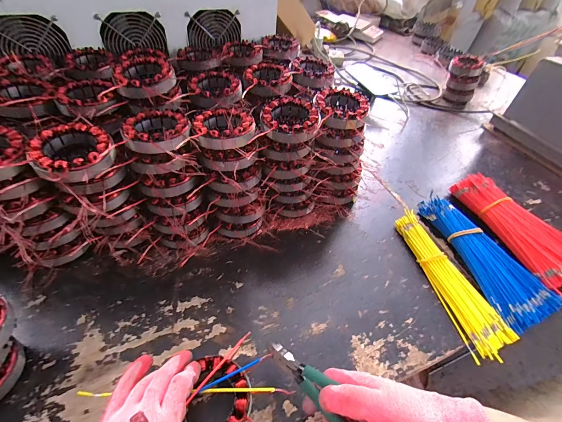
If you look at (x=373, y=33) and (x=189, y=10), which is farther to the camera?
(x=373, y=33)

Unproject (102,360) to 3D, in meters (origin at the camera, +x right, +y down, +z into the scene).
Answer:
(-0.214, 0.179, 0.354)

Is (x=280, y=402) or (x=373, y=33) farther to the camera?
(x=373, y=33)

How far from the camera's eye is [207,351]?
36.8 cm

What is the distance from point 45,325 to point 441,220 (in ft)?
2.045

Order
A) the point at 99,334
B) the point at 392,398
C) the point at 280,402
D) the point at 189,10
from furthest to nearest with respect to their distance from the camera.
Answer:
the point at 189,10
the point at 99,334
the point at 280,402
the point at 392,398

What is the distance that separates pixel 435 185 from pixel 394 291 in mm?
306

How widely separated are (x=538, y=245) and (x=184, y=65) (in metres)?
0.711

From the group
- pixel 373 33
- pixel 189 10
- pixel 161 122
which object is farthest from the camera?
pixel 373 33

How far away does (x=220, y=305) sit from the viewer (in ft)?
1.365

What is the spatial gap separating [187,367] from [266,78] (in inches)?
19.34

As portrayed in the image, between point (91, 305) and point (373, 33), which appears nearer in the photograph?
point (91, 305)

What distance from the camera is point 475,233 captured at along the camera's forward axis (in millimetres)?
507

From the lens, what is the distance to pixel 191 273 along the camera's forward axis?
450 millimetres

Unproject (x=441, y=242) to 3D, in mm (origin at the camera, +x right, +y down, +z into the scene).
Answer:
(282, 55, 520)

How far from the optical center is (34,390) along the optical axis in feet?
1.073

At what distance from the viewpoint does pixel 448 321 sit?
16.46 inches

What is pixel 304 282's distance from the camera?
453mm

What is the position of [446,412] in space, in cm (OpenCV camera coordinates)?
(13.9, 16.9, 24.8)

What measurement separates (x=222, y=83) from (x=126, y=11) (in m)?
0.239

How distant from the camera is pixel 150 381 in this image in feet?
0.930

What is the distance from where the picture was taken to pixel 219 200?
0.447 meters

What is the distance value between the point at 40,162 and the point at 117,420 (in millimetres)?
272
